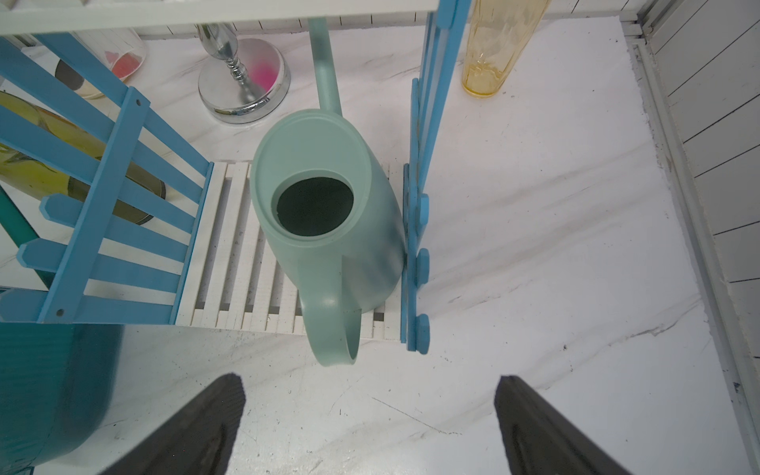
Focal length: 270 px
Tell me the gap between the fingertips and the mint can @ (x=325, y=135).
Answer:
Around 14.1 centimetres, I'd say.
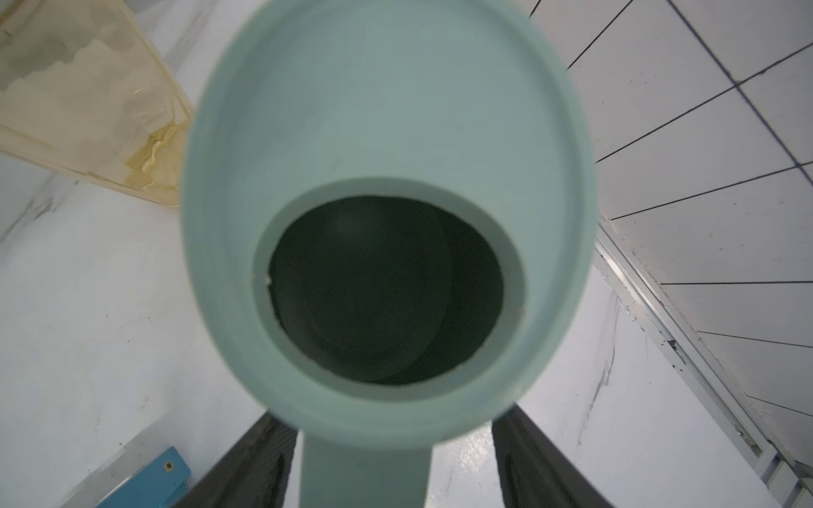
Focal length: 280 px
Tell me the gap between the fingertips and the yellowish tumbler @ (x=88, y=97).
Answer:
Around 16.1 centimetres, I'd say.
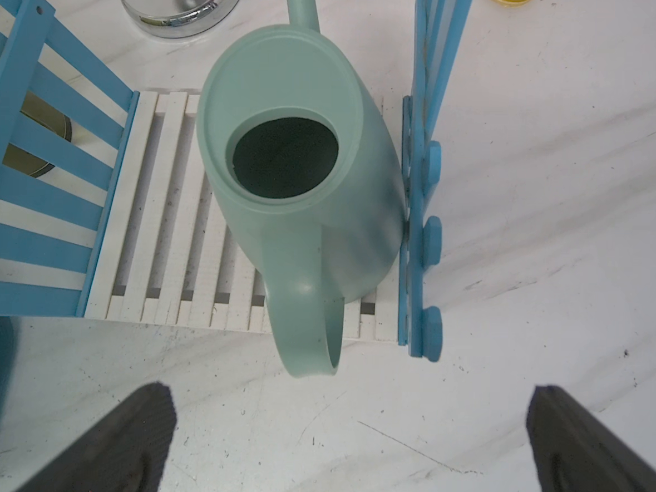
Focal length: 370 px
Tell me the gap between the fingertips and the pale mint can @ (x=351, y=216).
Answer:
Around 10.0 centimetres, I'd say.
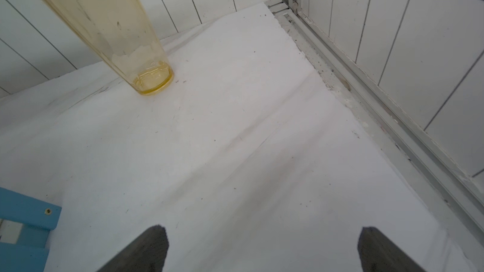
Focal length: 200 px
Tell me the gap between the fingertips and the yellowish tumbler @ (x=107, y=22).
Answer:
Around 25.1 centimetres, I'd say.
